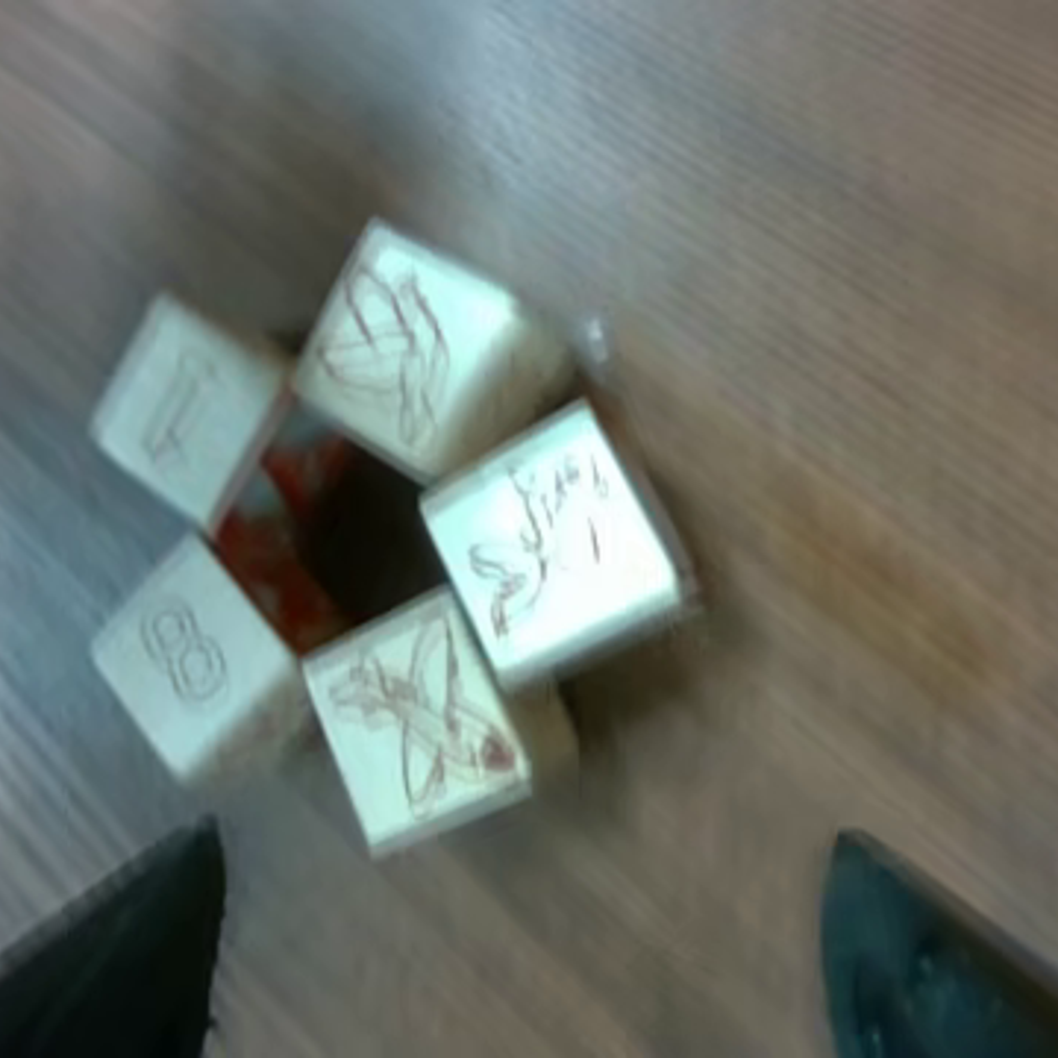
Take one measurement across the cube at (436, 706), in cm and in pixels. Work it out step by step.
Real size ≈ 3.3 cm
Endpoints: (398, 612), (481, 816)
Apparent size = √((481 - 398)² + (816 - 612)²) = 220 px
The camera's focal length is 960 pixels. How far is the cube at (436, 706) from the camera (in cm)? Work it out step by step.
Depth = focal length · real size / apparent size = 960 · 3.3 / 220 = 14.4 cm
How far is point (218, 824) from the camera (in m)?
0.19
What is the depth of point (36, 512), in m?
0.21
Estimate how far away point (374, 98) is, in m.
0.19
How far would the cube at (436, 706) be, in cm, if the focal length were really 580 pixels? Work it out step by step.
Depth = focal length · real size / apparent size = 580 · 3.3 / 220 = 8.7 cm
